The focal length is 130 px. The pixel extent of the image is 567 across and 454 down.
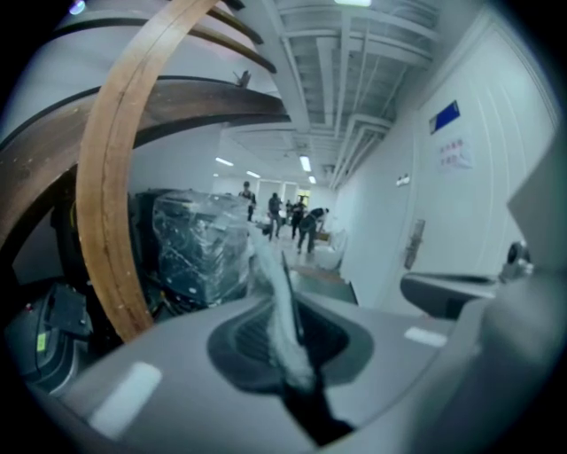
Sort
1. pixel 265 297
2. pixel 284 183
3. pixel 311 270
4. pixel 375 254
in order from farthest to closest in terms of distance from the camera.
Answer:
pixel 284 183
pixel 311 270
pixel 375 254
pixel 265 297

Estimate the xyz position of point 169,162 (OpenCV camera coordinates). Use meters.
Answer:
(-1.470, -0.843, 1.314)

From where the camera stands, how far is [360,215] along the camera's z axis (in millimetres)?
2180

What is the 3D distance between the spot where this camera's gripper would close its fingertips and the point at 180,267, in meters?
0.978

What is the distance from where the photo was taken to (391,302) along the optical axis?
0.766 metres

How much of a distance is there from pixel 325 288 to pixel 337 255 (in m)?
1.268

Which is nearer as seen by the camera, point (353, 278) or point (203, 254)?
point (203, 254)

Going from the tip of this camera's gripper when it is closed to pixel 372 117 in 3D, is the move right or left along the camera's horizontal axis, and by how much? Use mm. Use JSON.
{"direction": "right", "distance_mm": 986}

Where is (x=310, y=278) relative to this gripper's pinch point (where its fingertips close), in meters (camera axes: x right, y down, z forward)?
(0.407, 0.734, 1.854)

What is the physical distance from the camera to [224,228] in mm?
827

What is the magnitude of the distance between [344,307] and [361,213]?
8.145ft

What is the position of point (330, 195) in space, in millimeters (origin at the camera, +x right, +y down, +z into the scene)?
(1579, -1083, 4253)

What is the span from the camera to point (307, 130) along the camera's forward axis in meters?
1.902

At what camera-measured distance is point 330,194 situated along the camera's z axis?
425.0 cm

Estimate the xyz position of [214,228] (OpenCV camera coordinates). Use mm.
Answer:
(-427, 3, 778)

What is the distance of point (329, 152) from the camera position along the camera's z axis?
303.1cm

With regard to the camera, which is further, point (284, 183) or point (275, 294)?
point (284, 183)

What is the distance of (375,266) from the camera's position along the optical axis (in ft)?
4.016

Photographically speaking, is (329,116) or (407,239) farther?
(329,116)

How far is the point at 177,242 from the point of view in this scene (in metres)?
0.705

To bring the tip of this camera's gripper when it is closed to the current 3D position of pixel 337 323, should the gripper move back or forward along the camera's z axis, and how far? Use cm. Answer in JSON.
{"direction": "back", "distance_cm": 5.2}

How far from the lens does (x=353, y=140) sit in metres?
1.762

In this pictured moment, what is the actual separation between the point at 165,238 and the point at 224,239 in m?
0.401

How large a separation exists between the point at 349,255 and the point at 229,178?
417.0 centimetres

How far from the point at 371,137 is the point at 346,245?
81.03 inches

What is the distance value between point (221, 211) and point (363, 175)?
261.5 centimetres

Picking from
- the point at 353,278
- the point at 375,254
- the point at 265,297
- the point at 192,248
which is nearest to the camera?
the point at 265,297
